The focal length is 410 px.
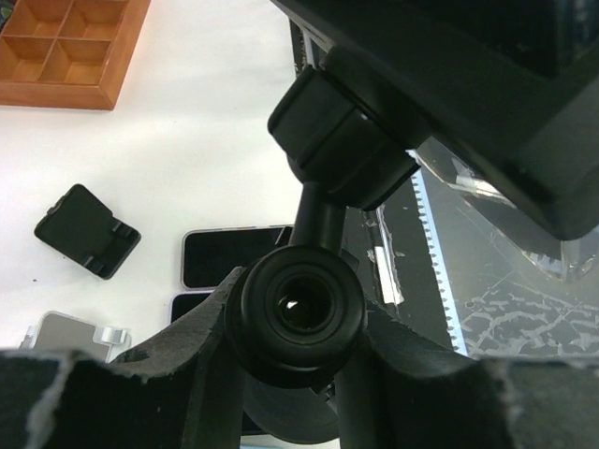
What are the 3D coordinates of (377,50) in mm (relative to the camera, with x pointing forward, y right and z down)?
(91, 17, -39)

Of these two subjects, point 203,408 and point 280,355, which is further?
point 280,355

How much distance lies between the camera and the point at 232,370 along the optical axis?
106 mm

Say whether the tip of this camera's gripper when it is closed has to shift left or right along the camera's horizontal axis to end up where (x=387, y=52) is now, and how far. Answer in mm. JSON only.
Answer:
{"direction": "right", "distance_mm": 23}

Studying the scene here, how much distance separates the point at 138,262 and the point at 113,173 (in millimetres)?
137

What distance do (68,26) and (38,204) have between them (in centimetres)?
28.7

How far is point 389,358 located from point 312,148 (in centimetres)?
6.1

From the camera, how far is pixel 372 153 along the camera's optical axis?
4.26 inches

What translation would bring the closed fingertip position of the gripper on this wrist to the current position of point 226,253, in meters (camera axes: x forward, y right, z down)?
(0.334, -0.083, 0.015)

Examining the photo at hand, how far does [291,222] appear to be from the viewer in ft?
1.66

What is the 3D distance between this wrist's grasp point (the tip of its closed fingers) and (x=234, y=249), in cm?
34.4

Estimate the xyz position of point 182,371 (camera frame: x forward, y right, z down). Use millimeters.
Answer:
(63, -18, 23)

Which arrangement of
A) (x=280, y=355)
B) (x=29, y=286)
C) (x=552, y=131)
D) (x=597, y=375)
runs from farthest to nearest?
(x=29, y=286) > (x=280, y=355) > (x=552, y=131) > (x=597, y=375)

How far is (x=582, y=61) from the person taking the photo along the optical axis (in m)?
0.07

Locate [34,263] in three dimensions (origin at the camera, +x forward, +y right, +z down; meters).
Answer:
(0.488, -0.325, 0.048)

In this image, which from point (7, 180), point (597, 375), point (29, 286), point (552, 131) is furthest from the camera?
point (7, 180)

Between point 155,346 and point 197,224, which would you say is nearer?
point 155,346

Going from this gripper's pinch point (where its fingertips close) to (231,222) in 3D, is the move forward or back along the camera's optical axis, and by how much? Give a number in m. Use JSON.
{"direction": "forward", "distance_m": 0.359}

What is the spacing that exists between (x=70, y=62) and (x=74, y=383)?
710 millimetres

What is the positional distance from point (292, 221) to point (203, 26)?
14.94 inches

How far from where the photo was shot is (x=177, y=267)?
0.48m

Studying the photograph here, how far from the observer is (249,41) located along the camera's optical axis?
2.094ft

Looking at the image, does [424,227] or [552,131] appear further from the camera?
[424,227]

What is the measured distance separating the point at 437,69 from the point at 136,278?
46.5 centimetres

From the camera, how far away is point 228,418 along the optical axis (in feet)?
0.33

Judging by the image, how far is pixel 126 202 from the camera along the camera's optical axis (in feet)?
1.71

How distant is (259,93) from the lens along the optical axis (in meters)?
0.59
